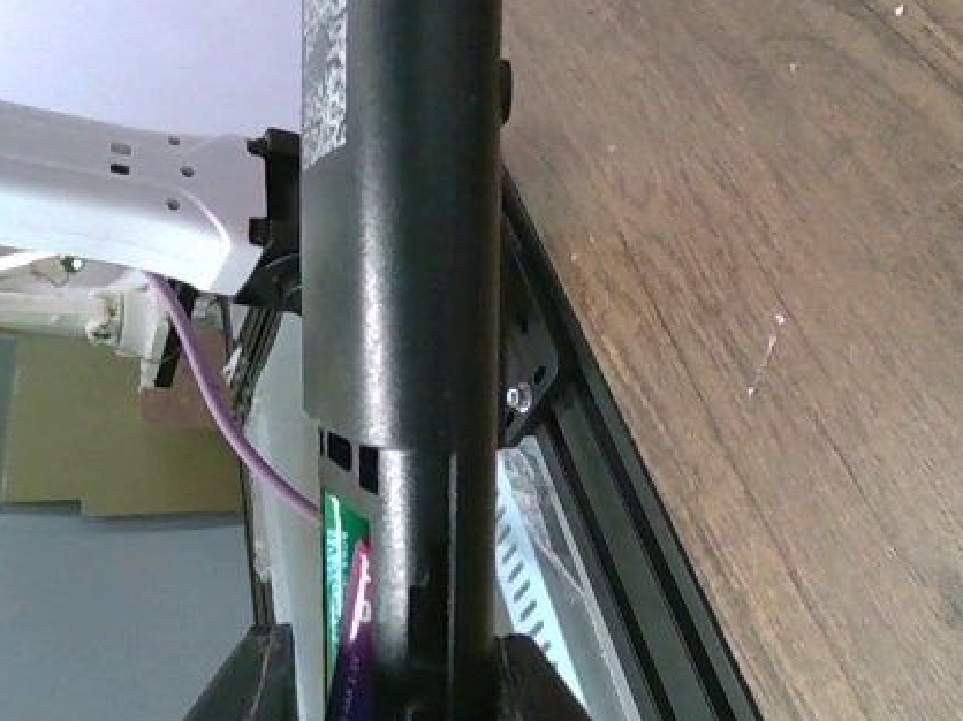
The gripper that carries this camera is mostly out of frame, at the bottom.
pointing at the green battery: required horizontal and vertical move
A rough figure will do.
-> 9 millimetres left, 19 millimetres up
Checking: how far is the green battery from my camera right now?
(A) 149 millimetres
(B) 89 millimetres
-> B
